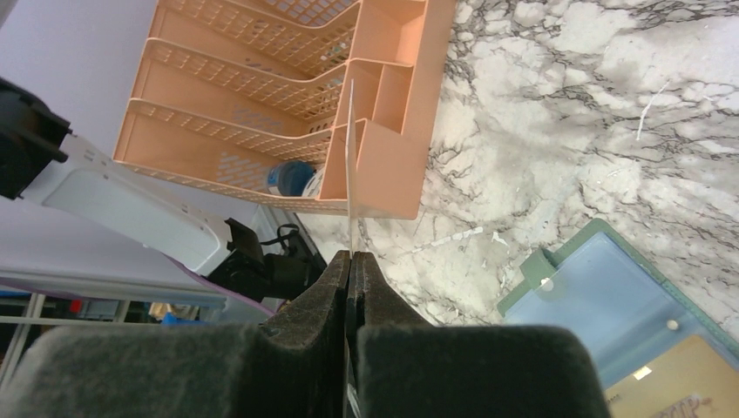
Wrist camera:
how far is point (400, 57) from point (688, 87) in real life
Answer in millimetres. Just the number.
296

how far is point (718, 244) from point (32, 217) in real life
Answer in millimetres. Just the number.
841

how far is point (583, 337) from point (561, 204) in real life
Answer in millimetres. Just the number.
98

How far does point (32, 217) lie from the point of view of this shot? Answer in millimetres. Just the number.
603

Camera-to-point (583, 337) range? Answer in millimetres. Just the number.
244

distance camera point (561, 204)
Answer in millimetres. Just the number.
287

